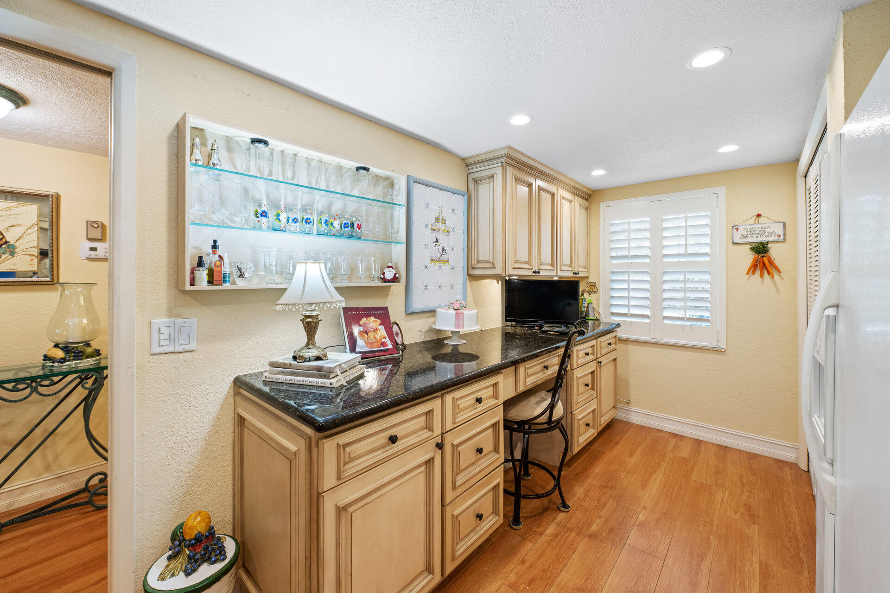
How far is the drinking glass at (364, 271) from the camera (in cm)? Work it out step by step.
Edge pixels: (363, 256), (364, 282)
Real span ≈ 13.0 cm
Apparent span = √((364 - 363)² + (282 - 256)²) = 26 px
Focal length ≈ 350 px
Depth = focal length · real span / apparent span = 350 · 13.0 / 26 = 175.0 cm
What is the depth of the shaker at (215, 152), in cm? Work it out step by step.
Edge pixels: (215, 140), (211, 166)
Real span ≈ 9.3 cm
Apparent span = √((215 - 211)² + (166 - 140)²) = 26 px
Depth = focal length · real span / apparent span = 350 · 9.3 / 26 = 125.2 cm
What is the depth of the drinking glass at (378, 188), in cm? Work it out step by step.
Edge pixels: (379, 175), (380, 199)
Real span ≈ 12.5 cm
Apparent span = √((380 - 379)² + (199 - 175)²) = 24 px
Depth = focal length · real span / apparent span = 350 · 12.5 / 24 = 182.3 cm
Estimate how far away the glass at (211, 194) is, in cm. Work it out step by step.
Edge pixels: (210, 172), (212, 223)
Real span ≈ 20.2 cm
Apparent span = √((212 - 210)² + (223 - 172)²) = 51 px
Depth = focal length · real span / apparent span = 350 · 20.2 / 51 = 138.6 cm
